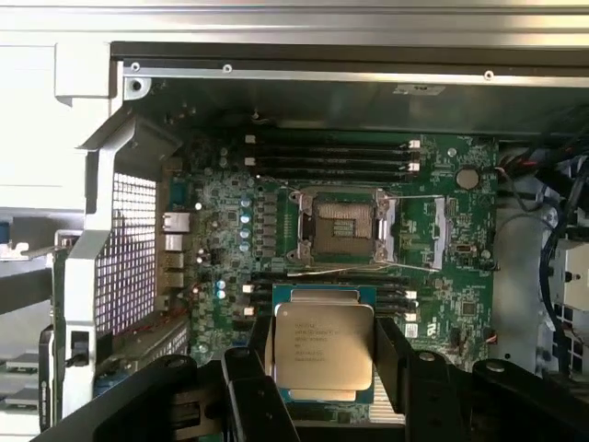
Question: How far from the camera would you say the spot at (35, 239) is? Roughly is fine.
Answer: 35 cm

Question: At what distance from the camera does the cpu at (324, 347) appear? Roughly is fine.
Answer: 13 cm

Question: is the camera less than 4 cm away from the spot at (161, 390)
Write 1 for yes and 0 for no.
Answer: 0

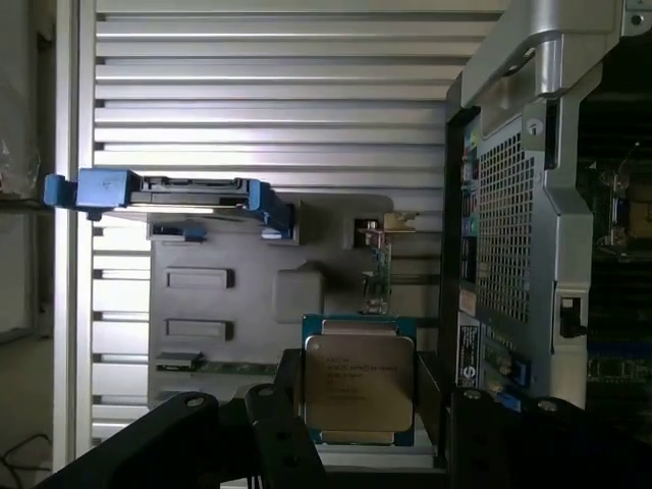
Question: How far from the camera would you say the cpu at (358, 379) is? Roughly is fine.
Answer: 14 cm

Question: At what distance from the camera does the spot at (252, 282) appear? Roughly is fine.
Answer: 36 cm

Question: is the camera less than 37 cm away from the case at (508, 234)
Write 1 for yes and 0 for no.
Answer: 1

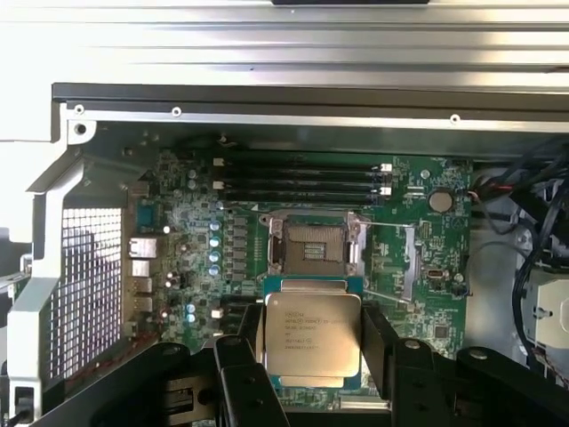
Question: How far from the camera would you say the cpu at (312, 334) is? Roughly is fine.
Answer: 14 cm

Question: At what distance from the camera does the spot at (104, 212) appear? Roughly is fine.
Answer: 26 cm

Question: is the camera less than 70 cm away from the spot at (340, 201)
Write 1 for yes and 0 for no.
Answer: 1

